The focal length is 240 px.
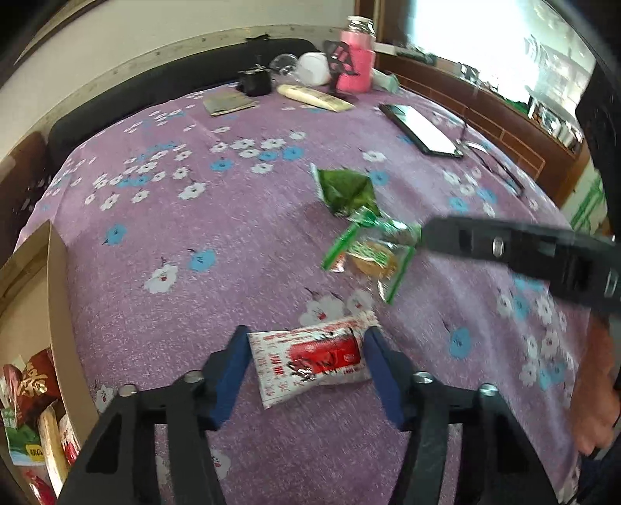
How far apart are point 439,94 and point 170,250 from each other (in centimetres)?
117.9

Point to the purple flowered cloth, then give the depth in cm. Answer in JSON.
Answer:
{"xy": [194, 241], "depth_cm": 16.2}

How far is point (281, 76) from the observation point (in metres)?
0.39

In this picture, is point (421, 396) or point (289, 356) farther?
point (289, 356)

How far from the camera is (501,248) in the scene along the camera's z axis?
0.07 m

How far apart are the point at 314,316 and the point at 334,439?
69 millimetres

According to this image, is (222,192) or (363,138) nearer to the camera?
(222,192)

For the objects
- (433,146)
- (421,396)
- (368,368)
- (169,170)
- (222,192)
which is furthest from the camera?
(433,146)

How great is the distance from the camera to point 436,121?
31.2cm

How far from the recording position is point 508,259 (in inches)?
2.78

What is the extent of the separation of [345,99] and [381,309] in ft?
1.32

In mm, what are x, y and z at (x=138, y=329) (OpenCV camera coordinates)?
(-108, 39, 121)

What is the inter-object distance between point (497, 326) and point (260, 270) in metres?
0.17

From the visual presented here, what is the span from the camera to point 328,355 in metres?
0.12

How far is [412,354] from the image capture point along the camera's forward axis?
120mm

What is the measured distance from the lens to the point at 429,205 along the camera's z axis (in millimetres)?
192

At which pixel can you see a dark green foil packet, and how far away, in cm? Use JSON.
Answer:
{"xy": [346, 190], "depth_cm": 16.0}

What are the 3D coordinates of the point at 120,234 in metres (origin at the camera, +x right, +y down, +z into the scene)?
(-0.168, -0.030, 0.166)

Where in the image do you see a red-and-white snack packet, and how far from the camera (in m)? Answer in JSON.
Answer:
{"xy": [311, 357], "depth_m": 0.117}

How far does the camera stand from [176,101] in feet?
1.31
